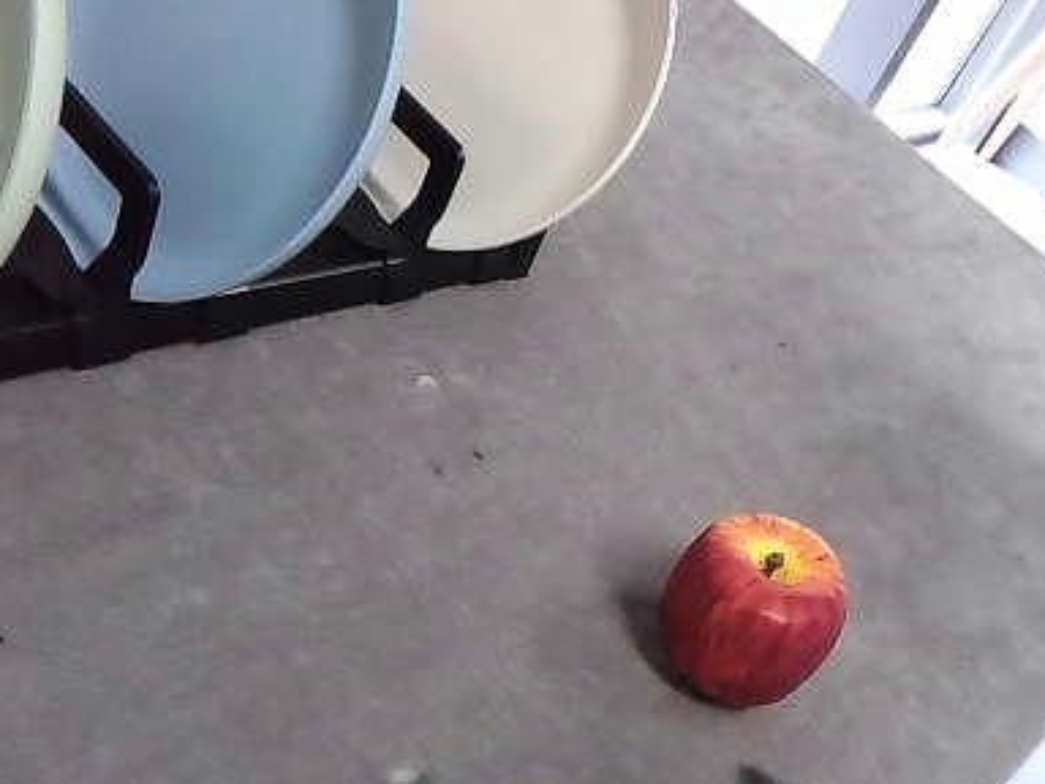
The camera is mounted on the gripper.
Moving the apple toward the plate at column 238, row 31: is that a move to the left or to the right in this view?
left
With the gripper camera view in mind, would the apple be wider than 10 cm? True or false?
False
Which direction, right or left, gets the apple over to the rack at column 55, row 314?
left
Moving the rack at column 55, row 314 toward the apple: up or down, as seen in the picture?
down
In the picture, does the path from the plate at column 238, row 31 to the rack at column 55, row 314 go down or up?
down
